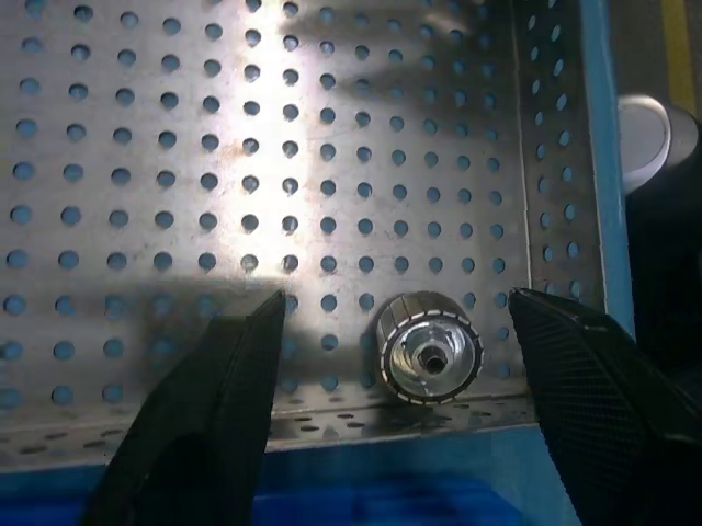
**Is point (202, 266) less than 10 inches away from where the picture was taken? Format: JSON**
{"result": true}

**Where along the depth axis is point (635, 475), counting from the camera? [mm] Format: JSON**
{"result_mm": 61}

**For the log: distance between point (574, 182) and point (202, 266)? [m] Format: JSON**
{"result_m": 0.147}

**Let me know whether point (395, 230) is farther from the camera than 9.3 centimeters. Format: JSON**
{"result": true}

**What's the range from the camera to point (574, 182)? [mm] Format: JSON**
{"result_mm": 169}

